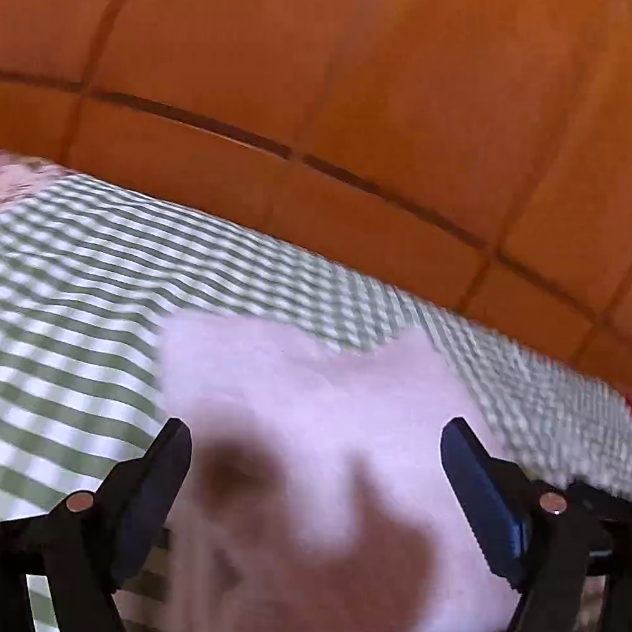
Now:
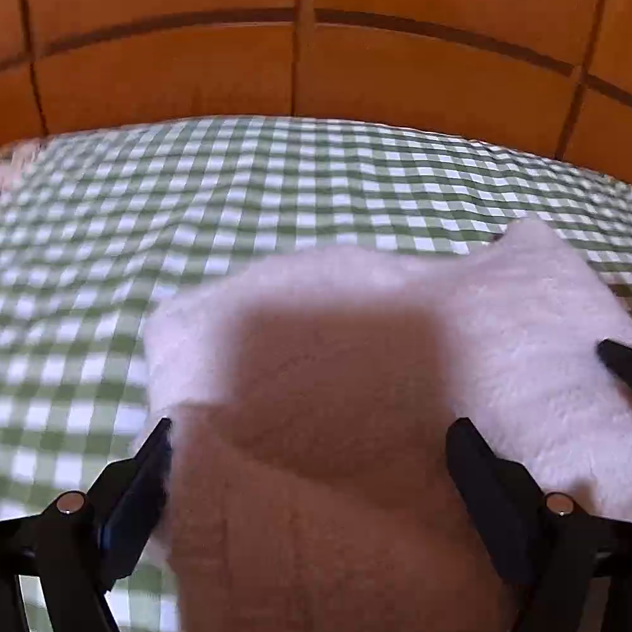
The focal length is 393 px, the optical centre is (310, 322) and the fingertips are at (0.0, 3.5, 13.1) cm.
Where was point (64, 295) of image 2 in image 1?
[79, 293]
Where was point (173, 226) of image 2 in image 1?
[164, 280]
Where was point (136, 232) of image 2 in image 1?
[136, 274]
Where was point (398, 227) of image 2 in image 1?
[317, 332]
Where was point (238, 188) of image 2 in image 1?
[212, 271]
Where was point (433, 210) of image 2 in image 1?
[344, 327]
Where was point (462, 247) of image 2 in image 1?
[359, 354]
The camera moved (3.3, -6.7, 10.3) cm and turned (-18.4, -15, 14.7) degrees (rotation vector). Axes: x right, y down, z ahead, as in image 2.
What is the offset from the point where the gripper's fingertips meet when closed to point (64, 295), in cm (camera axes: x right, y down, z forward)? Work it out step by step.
In image 1: (79, 293)
Lens distortion: large, but it has little effect on this depth
With the camera's turn undone = (79, 293) rotated by (18.4, 15, -14.7) degrees = (178, 216)
Parallax in x = 178 - 64 = 114 px
Pixels from centre = 178 - 310 = -132 px
Depth = (focal length * move right - pixels from centre * move ahead) / parallax = (393 * 3.3 - (-132) * 10.3) / 114 = (1296.9 - (-1359.6)) / 114 = 2656.5 / 114 = 23.3 cm
Right of the camera: about -17.0 cm
Down from the camera: about -1.9 cm
Offset = (right, down, depth) - fingertips = (-17.0, -1.9, 23.3) - (0.0, 3.5, 13.1) = (-17.0, -5.4, 10.2) cm
Would the fingertips close on that exact spot? no
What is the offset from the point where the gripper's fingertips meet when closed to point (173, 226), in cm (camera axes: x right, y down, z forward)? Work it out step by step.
In image 1: (164, 280)
Lens distortion: small
With the camera's turn undone = (164, 280) rotated by (18.4, 15, -14.7) degrees = (244, 179)
Parallax in x = 244 - 173 = 71 px
Pixels from centre = 244 - 310 = -66 px
Depth = (focal length * move right - pixels from centre * move ahead) / parallax = (393 * 3.3 - (-66) * 10.3) / 71 = (1296.9 - (-679.8)) / 71 = 1976.7 / 71 = 27.8 cm
Right of the camera: about -10.4 cm
Down from the camera: about -7.3 cm
Offset = (right, down, depth) - fingertips = (-10.4, -7.3, 27.8) - (0.0, 3.5, 13.1) = (-10.4, -10.8, 14.7) cm
Would the fingertips close on that exact spot? no
